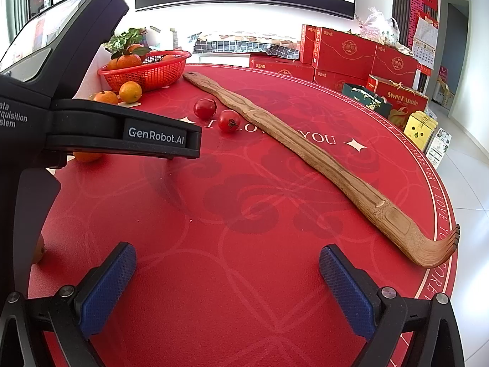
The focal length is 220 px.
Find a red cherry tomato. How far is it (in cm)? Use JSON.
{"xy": [229, 120], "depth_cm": 20.5}
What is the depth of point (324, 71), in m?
1.166
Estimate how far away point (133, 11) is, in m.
1.454
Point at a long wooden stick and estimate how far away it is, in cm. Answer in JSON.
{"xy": [385, 222], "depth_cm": 11.9}
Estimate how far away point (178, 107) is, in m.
0.270
